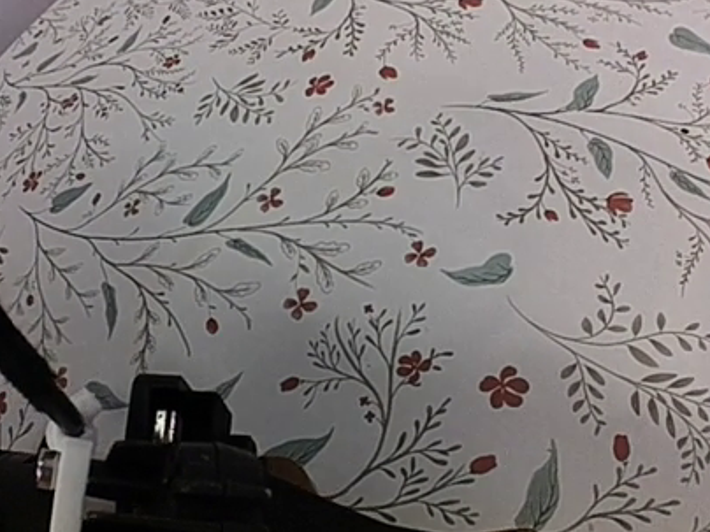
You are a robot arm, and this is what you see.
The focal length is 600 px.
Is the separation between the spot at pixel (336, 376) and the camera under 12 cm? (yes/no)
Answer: No
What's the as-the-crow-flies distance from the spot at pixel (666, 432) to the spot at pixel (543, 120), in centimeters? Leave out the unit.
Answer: 15
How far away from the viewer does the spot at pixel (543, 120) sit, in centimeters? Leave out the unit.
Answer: 27
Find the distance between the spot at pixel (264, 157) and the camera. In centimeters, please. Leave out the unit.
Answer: 31
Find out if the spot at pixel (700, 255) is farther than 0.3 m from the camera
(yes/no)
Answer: No
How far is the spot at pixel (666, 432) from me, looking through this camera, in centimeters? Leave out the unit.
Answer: 18
